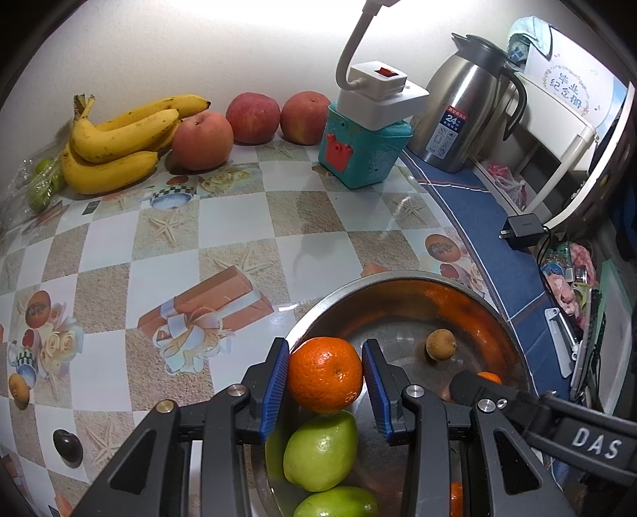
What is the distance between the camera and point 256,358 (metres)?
0.152
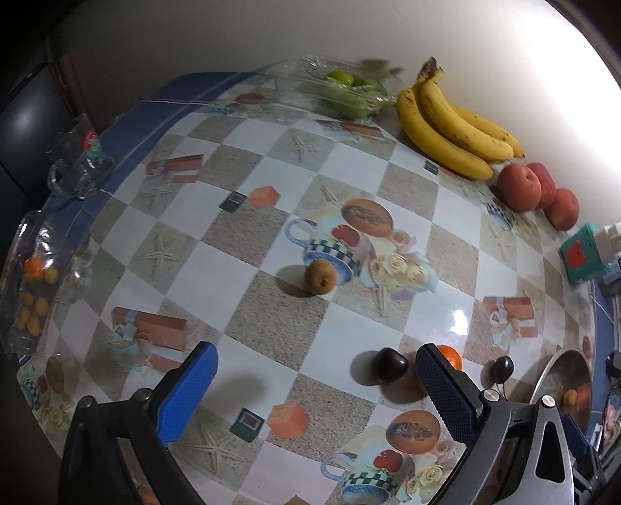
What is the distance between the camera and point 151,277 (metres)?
0.186
